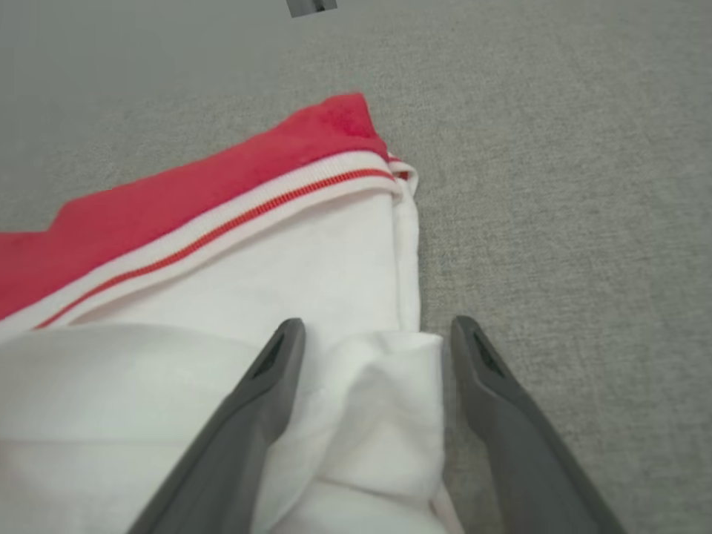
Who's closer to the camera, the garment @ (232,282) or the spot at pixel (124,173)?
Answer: The garment @ (232,282)
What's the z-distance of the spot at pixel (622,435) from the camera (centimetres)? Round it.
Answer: 8 centimetres
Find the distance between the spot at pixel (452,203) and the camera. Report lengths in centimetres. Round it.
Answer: 12 centimetres
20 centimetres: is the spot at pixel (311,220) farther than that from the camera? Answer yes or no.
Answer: No
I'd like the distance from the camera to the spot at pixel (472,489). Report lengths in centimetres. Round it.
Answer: 8 centimetres
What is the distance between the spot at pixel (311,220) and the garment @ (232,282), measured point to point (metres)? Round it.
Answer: 0.03 metres
